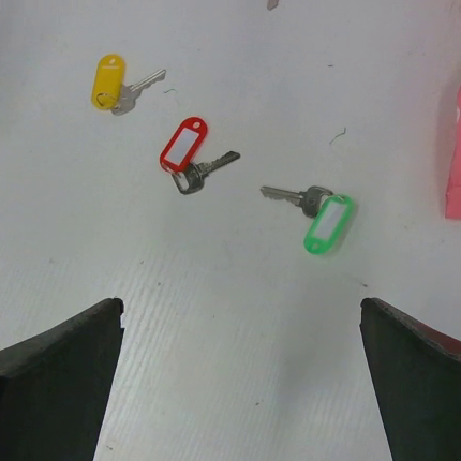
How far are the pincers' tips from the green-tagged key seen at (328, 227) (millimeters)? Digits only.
151
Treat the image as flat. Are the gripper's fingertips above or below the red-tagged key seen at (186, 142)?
below
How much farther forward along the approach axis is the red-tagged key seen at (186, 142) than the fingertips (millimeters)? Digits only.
186
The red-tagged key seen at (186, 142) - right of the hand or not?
no
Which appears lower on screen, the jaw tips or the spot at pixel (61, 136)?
the jaw tips
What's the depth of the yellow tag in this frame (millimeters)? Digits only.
329
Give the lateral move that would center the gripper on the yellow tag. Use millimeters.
left: 105
